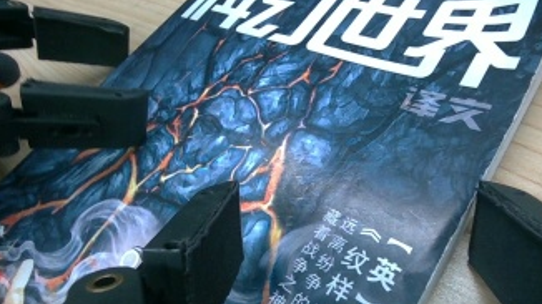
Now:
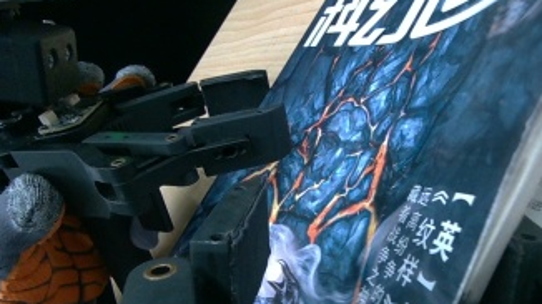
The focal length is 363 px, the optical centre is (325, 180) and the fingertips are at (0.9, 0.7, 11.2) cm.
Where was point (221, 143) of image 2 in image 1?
[62, 119]
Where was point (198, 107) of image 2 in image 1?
[23, 37]
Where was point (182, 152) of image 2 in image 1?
[2, 118]
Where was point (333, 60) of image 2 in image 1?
[217, 42]
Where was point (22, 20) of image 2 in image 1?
out of view
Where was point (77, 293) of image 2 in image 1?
out of view
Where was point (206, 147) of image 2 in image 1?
[40, 119]
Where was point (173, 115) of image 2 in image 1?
out of view
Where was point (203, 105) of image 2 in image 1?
[31, 37]
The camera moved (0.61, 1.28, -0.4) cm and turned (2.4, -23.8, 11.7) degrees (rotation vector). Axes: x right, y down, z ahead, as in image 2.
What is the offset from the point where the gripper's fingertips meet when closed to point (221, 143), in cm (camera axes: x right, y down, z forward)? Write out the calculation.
Same point in image 1: (62, 119)
Lens distortion: small
Corrected for the turn = (62, 119) rotated by (-2.4, 23.8, -11.7) degrees = (243, 175)
Disparity in y = 175 - 143 = 32 px
Pixels from centre = 175 - 180 = -5 px
Depth = (focal length * move down - pixels from centre * move ahead) / disparity = (363 * 1.28 - (-5) * (-0.4)) / 32 = (464.64 - 2) / 32 = 462.64 / 32 = 14.5 cm
Right of the camera = (x - centre x) * depth / focal length = (221 - 325) * 14.5 / 363 = -4.2 cm
Down from the camera = (y - centre y) * depth / focal length = (143 - 180) * 14.5 / 363 = -1.5 cm
Offset = (right, down, depth) - fingertips = (-4.2, -1.5, 14.5) - (0.9, 0.7, 11.2) = (-5.1, -2.2, 3.3) cm
Between the fingers? no
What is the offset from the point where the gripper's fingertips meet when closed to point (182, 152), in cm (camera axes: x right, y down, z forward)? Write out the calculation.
Same point in image 1: (2, 118)
Lens distortion: small
Corrected for the turn = (2, 118) rotated by (-2.4, 23.8, -11.7) degrees = (205, 184)
Disparity in y = 184 - 152 = 32 px
Pixels from centre = 184 - 180 = 4 px
Depth = (focal length * move down - pixels from centre * move ahead) / disparity = (363 * 1.28 - 4 * (-0.4)) / 32 = (464.64 - (-1.6)) / 32 = 466.24 / 32 = 14.6 cm
Right of the camera = (x - centre x) * depth / focal length = (182 - 325) * 14.6 / 363 = -5.8 cm
Down from the camera = (y - centre y) * depth / focal length = (152 - 180) * 14.6 / 363 = -1.1 cm
Offset = (right, down, depth) - fingertips = (-5.8, -1.1, 14.6) - (0.9, 0.7, 11.2) = (-6.7, -1.8, 3.4) cm
Between the fingers? no
